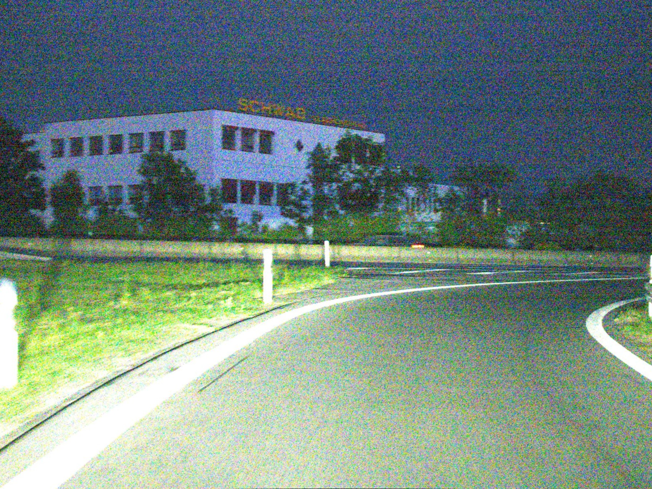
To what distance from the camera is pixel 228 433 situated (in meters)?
10.2

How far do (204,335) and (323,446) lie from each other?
9.50 metres

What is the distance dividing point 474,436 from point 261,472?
240cm

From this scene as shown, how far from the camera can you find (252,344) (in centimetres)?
1771

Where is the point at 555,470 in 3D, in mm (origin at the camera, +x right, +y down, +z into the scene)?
(1505, 1469, 9150)

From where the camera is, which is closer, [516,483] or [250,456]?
[516,483]

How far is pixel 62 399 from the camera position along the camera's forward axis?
39.9 feet

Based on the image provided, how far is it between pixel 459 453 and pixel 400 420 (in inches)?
67.7

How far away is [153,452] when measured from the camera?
9.30m

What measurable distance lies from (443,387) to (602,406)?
1713 mm

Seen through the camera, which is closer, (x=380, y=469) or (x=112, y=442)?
(x=380, y=469)

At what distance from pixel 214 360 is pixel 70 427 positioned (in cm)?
547

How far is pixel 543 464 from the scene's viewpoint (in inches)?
370

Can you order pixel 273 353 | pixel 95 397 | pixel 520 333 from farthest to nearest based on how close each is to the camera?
pixel 520 333 → pixel 273 353 → pixel 95 397

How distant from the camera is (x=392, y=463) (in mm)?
9119

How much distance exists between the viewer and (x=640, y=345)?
2051 cm

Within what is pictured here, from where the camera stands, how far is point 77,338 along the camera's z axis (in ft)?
56.6

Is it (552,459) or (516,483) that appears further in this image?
(552,459)

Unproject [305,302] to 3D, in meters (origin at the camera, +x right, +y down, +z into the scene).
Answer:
(-0.40, 1.11, 27.01)

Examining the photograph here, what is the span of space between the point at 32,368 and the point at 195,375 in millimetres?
1608

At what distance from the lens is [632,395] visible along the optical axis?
1380cm

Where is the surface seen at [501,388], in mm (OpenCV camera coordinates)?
(1757, 1428, 13950)

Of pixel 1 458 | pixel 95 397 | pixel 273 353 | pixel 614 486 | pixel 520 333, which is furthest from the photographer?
pixel 520 333
